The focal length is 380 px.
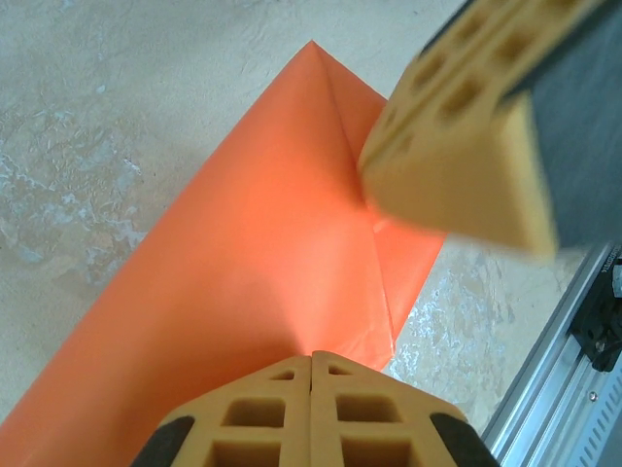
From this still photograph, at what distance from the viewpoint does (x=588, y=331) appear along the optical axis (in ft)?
1.24

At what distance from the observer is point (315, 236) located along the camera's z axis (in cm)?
9.7

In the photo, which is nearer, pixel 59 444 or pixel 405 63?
pixel 59 444

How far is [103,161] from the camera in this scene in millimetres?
214

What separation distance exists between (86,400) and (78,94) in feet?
0.64

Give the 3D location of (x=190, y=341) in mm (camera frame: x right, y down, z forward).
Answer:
(-26, 25, 84)

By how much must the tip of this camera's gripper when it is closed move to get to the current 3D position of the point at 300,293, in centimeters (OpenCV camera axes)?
(-0.2, -1.9, 0.0)

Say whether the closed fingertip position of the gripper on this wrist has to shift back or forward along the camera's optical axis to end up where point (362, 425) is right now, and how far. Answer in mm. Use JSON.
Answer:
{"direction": "back", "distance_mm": 33}

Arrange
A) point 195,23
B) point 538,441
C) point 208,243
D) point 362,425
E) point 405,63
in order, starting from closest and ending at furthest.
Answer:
1. point 362,425
2. point 208,243
3. point 195,23
4. point 405,63
5. point 538,441

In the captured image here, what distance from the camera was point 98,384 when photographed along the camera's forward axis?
0.08m

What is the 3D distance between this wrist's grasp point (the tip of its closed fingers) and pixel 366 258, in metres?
0.03

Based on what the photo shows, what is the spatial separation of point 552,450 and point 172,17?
48.2 centimetres

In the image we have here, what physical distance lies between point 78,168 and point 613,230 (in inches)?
9.18

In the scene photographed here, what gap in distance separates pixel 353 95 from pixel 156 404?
3.67 inches

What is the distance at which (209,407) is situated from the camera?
0.07 m

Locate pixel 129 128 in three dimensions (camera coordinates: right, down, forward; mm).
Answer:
(-104, -60, 221)

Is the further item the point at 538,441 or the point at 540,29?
the point at 538,441

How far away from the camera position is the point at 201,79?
241 millimetres

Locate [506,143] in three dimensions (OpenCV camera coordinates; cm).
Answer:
(3.3, -1.5, 6.2)

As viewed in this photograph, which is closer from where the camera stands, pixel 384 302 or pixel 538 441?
pixel 384 302

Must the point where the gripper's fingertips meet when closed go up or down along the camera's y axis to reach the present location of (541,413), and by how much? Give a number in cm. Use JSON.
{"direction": "down", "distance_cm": 13.7}

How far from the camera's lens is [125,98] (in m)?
0.22

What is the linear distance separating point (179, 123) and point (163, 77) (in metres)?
0.03

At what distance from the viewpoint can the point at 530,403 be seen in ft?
1.14

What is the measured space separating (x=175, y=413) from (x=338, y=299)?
0.155 feet

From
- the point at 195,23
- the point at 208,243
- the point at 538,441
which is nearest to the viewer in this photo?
the point at 208,243

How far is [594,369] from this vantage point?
0.39 metres
